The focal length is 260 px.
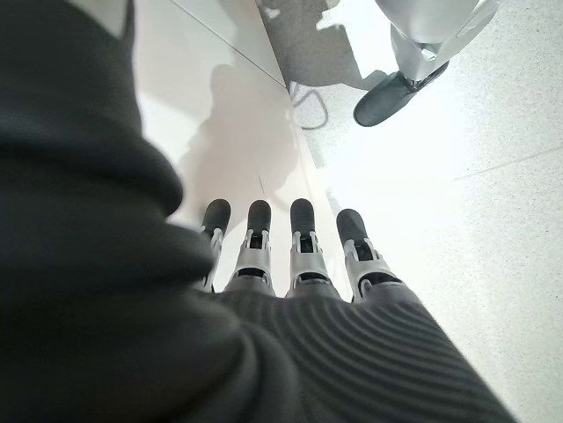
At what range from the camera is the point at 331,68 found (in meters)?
0.555

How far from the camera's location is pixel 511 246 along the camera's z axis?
1.799 feet

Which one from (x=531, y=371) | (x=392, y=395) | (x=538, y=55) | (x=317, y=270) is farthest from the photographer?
(x=531, y=371)

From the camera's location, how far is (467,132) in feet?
1.702

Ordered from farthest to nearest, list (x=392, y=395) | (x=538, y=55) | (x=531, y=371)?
(x=531, y=371)
(x=538, y=55)
(x=392, y=395)

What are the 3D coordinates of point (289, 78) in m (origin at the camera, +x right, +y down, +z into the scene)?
(0.068, -0.298, 0.583)

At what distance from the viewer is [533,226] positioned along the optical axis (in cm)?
52.7

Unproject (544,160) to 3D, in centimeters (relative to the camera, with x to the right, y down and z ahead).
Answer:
(54.4, -10.1, 49.3)

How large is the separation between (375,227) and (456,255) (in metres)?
0.178

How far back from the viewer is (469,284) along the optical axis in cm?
59.3

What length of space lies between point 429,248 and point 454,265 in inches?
2.49

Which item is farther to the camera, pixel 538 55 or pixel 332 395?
pixel 538 55

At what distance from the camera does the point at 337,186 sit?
0.620 metres

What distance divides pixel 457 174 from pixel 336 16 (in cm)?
40.6

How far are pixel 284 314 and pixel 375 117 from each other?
57.0cm

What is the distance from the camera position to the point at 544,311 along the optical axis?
56.2 centimetres

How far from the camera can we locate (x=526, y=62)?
0.461m

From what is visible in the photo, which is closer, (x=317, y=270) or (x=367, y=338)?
(x=367, y=338)

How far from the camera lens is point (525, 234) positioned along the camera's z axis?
1.756 feet

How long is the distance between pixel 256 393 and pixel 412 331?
0.133 feet

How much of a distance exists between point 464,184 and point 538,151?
0.133 metres

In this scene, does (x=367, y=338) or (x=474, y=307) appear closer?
(x=367, y=338)

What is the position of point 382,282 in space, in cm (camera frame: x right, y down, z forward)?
(4.1, 2.3, 8.7)
